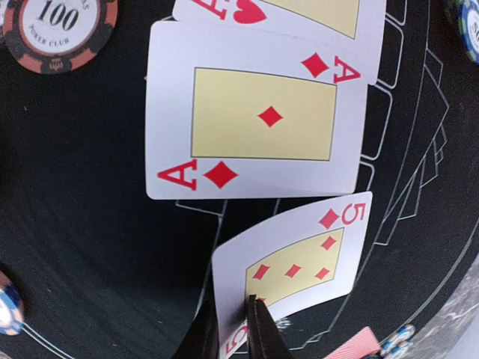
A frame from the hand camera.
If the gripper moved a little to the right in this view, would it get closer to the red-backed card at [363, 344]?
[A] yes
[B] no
A

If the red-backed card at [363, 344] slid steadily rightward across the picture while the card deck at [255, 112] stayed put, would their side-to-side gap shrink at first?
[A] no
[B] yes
A

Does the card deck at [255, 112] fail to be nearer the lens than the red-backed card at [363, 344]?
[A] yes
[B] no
B

